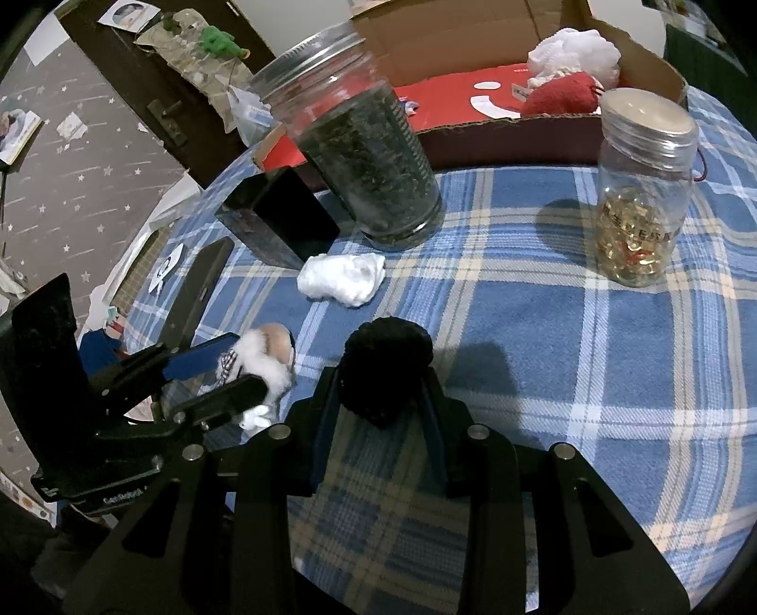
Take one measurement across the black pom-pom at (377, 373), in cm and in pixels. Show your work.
Real size: about 4.5 cm
Opposite edges: (357, 414), (405, 320)
Size in the image = sqrt((405 - 357)^2 + (414 - 320)^2) = 106 px
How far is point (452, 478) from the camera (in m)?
0.066
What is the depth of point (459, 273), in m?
0.146
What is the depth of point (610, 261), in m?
0.100
